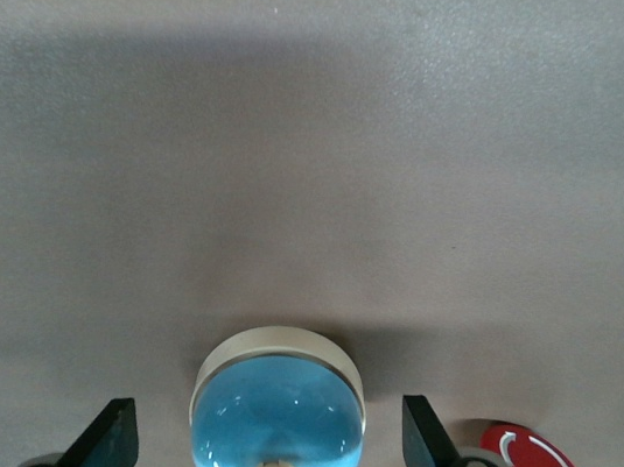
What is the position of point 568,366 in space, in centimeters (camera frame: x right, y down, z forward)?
(9.6, 5.0, 16.9)

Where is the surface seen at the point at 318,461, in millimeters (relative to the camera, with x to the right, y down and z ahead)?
(2, 69, 134)

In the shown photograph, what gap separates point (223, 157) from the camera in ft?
0.462

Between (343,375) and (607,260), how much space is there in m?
0.098

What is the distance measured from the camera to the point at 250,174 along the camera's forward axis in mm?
143

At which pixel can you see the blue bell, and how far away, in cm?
(280, 424), 13.3 cm

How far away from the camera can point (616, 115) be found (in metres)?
0.139

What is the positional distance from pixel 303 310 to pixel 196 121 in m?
0.073

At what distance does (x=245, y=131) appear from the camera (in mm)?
138

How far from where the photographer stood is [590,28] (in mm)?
130

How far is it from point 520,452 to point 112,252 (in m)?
0.162

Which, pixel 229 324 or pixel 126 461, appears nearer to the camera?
pixel 126 461

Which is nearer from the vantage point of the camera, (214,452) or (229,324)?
(214,452)

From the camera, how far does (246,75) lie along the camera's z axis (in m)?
0.133

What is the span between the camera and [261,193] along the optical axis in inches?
5.71

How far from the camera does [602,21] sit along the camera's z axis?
13.0cm

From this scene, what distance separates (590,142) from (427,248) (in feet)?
0.194
